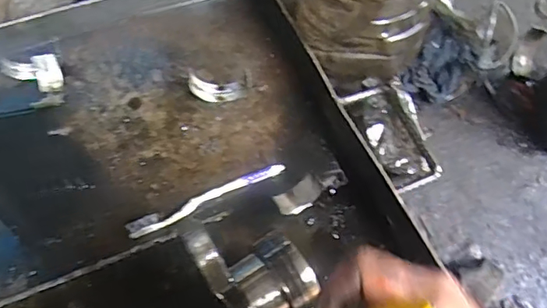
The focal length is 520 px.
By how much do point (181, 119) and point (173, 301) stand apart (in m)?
0.212

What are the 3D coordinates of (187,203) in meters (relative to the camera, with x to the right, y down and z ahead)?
(-0.093, 0.053, 0.555)

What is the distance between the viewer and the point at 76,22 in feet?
2.160

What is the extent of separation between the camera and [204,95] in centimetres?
62.8

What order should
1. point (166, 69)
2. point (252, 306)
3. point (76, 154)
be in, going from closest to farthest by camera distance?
point (252, 306) → point (76, 154) → point (166, 69)

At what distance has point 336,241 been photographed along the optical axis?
549mm

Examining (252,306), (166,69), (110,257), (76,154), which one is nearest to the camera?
(252,306)

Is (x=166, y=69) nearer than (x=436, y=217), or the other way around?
(x=436, y=217)

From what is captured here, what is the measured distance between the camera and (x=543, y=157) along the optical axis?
63.3 cm

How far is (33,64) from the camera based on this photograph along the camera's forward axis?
62.5cm

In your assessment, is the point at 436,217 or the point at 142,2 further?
the point at 142,2

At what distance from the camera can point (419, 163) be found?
1.916ft

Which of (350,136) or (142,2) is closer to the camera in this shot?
(350,136)

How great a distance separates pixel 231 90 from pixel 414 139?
224mm

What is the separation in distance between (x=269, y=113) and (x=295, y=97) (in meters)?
0.042

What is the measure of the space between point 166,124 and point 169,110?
0.020 meters

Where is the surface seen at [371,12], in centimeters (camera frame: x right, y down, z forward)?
(10.3, -15.0, 54.2)

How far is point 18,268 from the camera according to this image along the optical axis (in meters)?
0.522

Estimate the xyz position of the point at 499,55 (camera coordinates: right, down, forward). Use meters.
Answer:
(0.305, -0.133, 0.698)

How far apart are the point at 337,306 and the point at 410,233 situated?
25.1cm

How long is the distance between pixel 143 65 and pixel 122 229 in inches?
8.74

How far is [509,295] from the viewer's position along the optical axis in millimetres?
549

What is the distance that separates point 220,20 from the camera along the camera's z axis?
71.0cm
